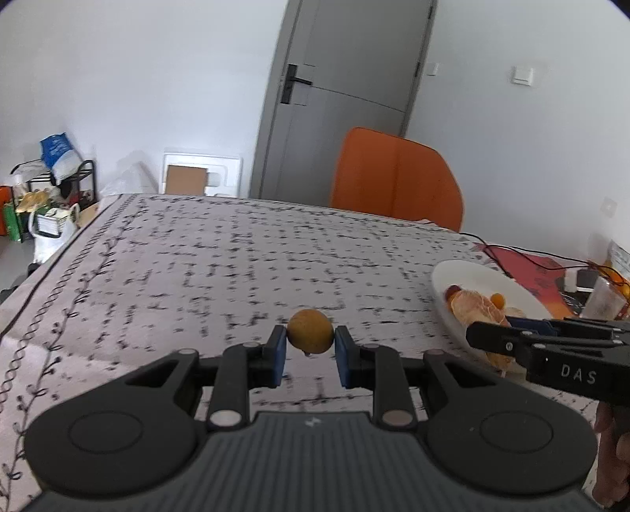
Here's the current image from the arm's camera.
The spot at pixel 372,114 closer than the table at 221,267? Nope
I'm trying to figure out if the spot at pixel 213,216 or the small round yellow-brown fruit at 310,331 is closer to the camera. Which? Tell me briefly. I'd say the small round yellow-brown fruit at 310,331.
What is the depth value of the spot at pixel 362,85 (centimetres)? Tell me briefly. Depth: 145.9 centimeters.
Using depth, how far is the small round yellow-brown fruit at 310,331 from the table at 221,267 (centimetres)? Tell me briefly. I get 19.0 centimeters.
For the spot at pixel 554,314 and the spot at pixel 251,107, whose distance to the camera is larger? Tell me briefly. The spot at pixel 251,107, it's more distant.
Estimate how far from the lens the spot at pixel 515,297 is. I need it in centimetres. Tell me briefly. Around 34.6 centimeters.
